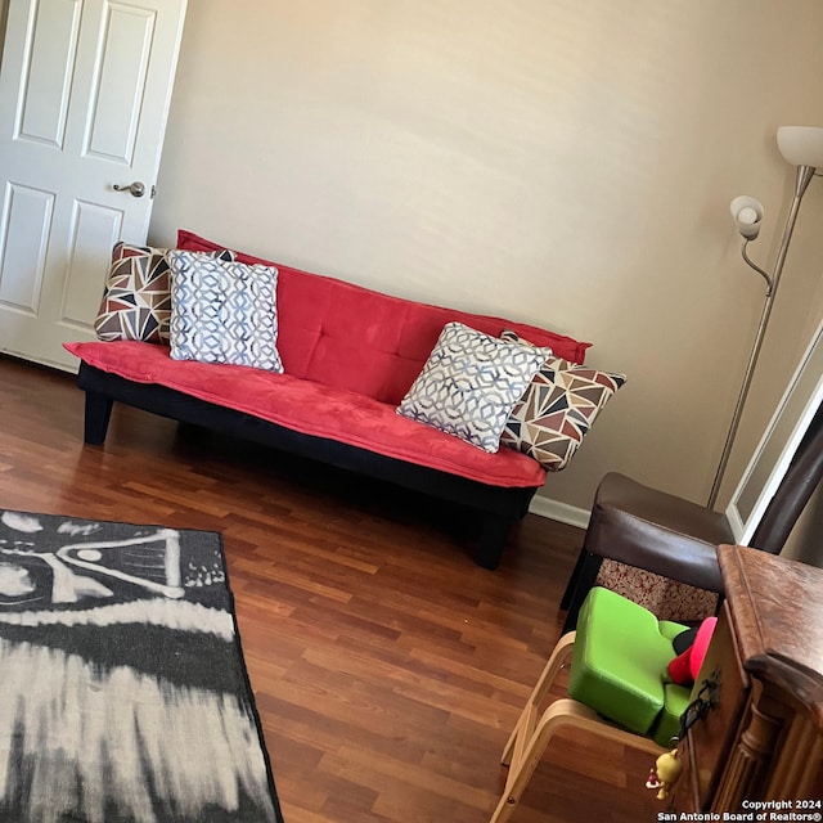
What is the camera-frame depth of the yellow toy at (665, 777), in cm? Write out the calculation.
Edges: (677, 749), (654, 791)
Physical size across the line of sight ~ 6.4 cm
Size in pixels = sqrt((677 - 654)**2 + (791 - 749)**2) = 48 px
Focal length ~ 880 px
Distance from the camera = focal length * physical size / size in pixels = 880 * 6.4 / 48 = 117.3 cm
